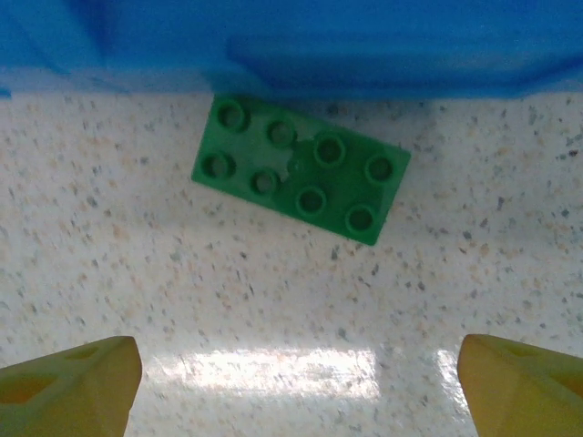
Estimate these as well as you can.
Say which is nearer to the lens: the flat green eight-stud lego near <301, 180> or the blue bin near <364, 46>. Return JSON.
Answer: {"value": "blue bin"}
